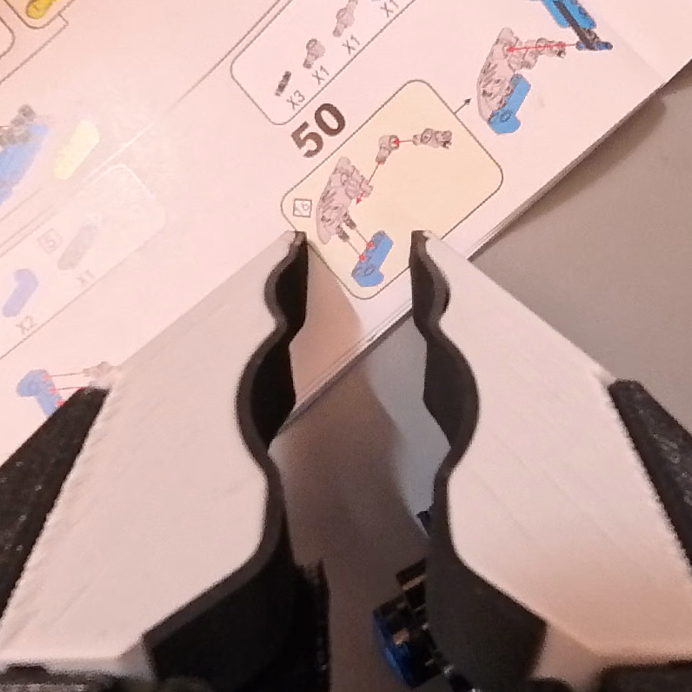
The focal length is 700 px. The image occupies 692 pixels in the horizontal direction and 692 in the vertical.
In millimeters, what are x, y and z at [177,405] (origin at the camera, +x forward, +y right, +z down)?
(93, -22, 8)

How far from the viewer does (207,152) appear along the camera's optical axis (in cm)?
15.2

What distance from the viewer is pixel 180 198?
0.154 metres

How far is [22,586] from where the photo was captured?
0.233 feet

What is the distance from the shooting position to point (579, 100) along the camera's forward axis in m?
0.145

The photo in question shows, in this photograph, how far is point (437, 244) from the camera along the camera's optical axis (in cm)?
13.2

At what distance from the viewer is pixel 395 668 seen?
0.480 ft

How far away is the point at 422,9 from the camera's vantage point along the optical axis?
0.145 metres

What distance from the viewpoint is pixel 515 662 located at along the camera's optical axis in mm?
71

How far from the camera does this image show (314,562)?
5.95 inches
